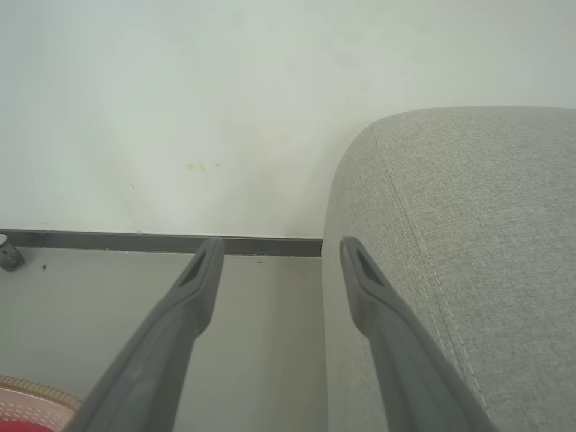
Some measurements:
**Question:** Report the point-to-point distance between the caster @ 4,255 and the spot at pixel 563,366. Give it in millimetres.
**Answer:** About 861 mm.

**Question:** depth of the white wall @ 209,90
Give it in millimetres.
**Answer:** About 439 mm.

**Question:** Quick one: depth of the seat @ 509,239? Give it in millimetres.
**Answer:** About 162 mm.

**Question:** Which is more close to camera, the spot at pixel 293,182 or the spot at pixel 563,366?
**Answer:** The spot at pixel 563,366.

**Question:** Please tell me the depth of the caster @ 4,255 as seen from the camera. Give it in millimetres.
**Answer:** About 595 mm.

**Question:** Looking at this photo, what's the depth of the spot at pixel 548,180? Give it in millimetres.
**Answer:** About 191 mm.

**Question:** Give me the range from the camera to the spot at pixel 254,61. Give it in millimetres.
**Answer:** About 409 mm.

